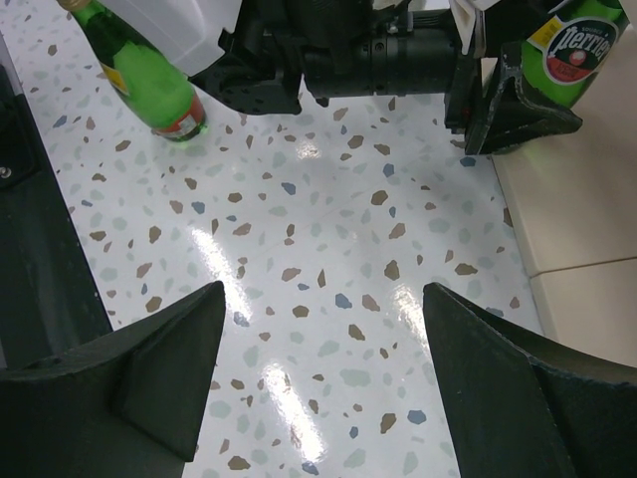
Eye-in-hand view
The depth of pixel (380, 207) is 40 centimetres.
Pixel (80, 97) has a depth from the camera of 50 centimetres.
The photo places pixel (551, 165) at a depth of 36 centimetres.
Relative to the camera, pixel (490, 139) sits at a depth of 30 centimetres.
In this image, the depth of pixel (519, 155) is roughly 37 centimetres.
